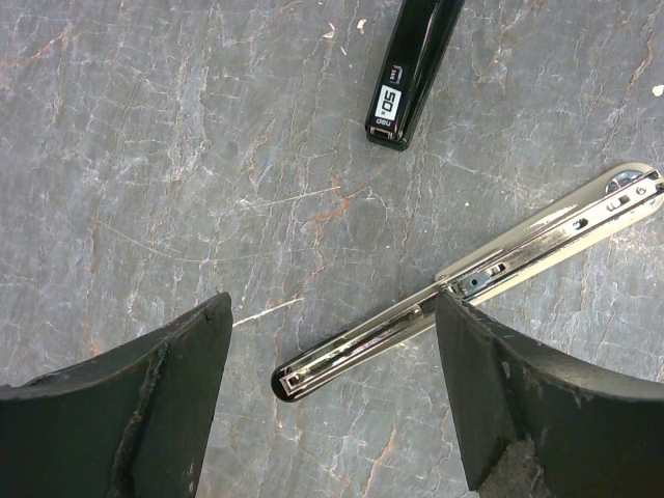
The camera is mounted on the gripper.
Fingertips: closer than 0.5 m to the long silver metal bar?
Yes
